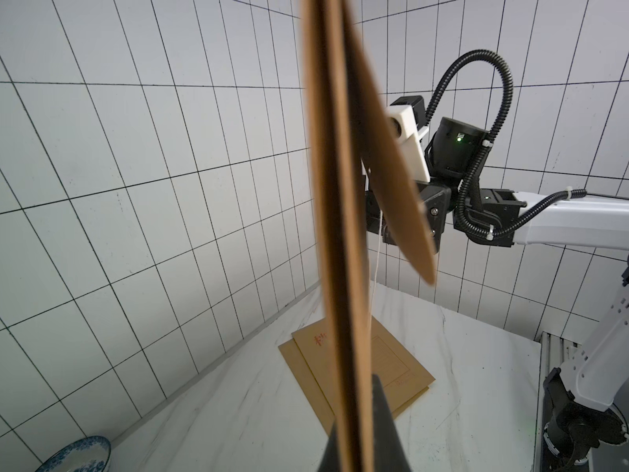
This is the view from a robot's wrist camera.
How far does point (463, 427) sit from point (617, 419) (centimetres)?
I'd say 25.8 cm.
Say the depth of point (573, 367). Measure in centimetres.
Its depth is about 38.1 cm.
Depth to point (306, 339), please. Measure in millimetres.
It's 748 mm away.
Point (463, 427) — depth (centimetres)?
It's 49.7 cm away.
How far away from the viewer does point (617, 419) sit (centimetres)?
About 38.3 cm from the camera.
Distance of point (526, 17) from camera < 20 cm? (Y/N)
N.
